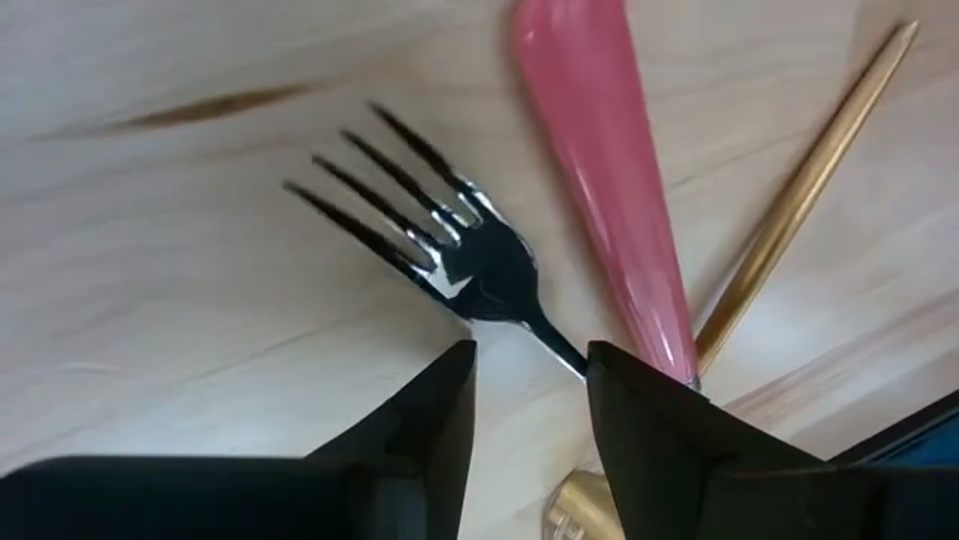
How far do I shift left or right to line up with the silver-headed fork seen at (448, 246) in cm? It may not be in the frame, in which case answer 'NOT_FOUND'. 1.7 centimetres left
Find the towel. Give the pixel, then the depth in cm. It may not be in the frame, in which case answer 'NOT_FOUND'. NOT_FOUND
In the wrist view, how should the gripper be shifted to sit in line with the slim gold handle seen at (811, 179) in cm? It may not be in the frame, in which case answer 'NOT_FOUND'. 6.2 centimetres right; 3.9 centimetres up
